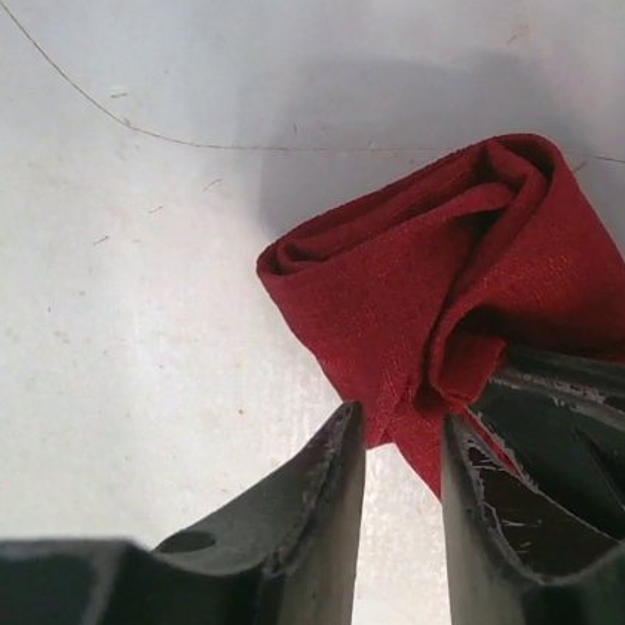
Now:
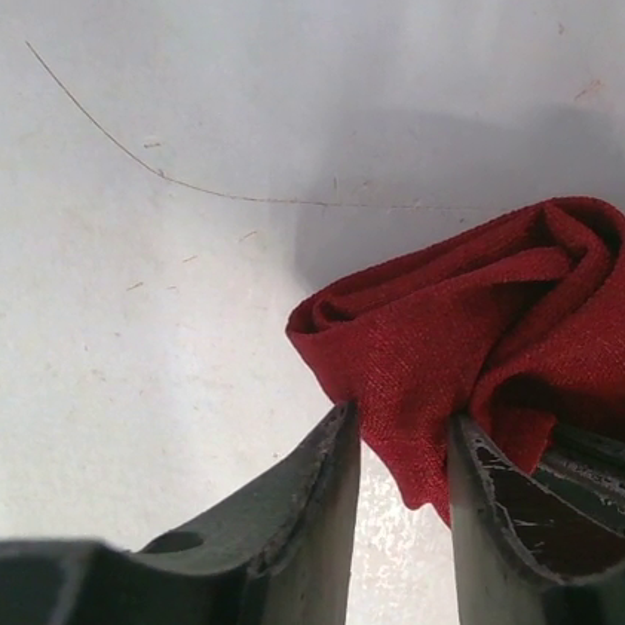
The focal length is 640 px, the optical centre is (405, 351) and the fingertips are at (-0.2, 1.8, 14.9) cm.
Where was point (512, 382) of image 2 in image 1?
[469, 313]
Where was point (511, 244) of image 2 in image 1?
[459, 179]
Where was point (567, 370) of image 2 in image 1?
[517, 291]
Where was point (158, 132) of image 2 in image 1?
[124, 82]
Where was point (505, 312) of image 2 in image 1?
[459, 251]
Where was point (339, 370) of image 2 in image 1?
[309, 312]
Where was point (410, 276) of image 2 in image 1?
[369, 216]
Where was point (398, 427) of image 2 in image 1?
[367, 370]
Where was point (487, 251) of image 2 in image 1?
[438, 188]
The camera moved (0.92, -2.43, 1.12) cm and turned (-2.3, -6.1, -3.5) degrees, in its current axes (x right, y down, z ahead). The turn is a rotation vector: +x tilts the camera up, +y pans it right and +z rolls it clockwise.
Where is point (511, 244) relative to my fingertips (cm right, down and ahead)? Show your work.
Match in image 1: (459, 179)
Lens distortion: small
Without the rotation = (459, 179) rotated by (2.3, 6.1, 3.5) degrees = (541, 154)
Shift in y = 154 − 244 = -90 px
Pixels from centre = 154 − 351 = -197 px
Depth = (focal length × move down − pixels from centre × move ahead) / shift = (640 × (-2.43) − (-197) × 1.12) / (-90) = (-1555.2 − (-220.64)) / (-90) = -1334.56 / (-90) = 14.8 cm
Right of the camera = (x − centre x) × depth / focal length = (511 − 405) × 14.8 / 640 = 2.5 cm
Down from the camera = (y − centre y) × depth / focal length = (244 − 351) × 14.8 / 640 = -2.5 cm
From the fingertips = (right, down, depth) − fingertips = (2.5, -2.5, 14.8) − (-0.2, 1.8, 14.9) = (2.7, -4.3, -0.1) cm
If I closed now, would that point be between the fingertips? no
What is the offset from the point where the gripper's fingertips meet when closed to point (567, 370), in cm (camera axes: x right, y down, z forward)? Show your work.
Match in image 1: (517, 291)
Lens distortion: small
Without the rotation = (517, 291) rotated by (2.3, 6.1, 3.5) degrees = (594, 272)
Shift in y = 272 − 370 = -98 px
Pixels from centre = 272 − 351 = -79 px
Depth = (focal length × move down − pixels from centre × move ahead) / shift = (640 × (-2.43) − (-79) × 1.12) / (-98) = (-1555.2 − (-88.48)) / (-98) = -1466.72 / (-98) = 15.0 cm
Right of the camera = (x − centre x) × depth / focal length = (567 − 405) × 15.0 / 640 = 3.8 cm
Down from the camera = (y − centre y) × depth / focal length = (370 − 351) × 15.0 / 640 = 0.4 cm
From the fingertips = (right, down, depth) − fingertips = (3.8, 0.4, 15.0) − (-0.2, 1.8, 14.9) = (4.0, -1.4, 0.1) cm
If I closed now, would that point be between the fingertips? maybe
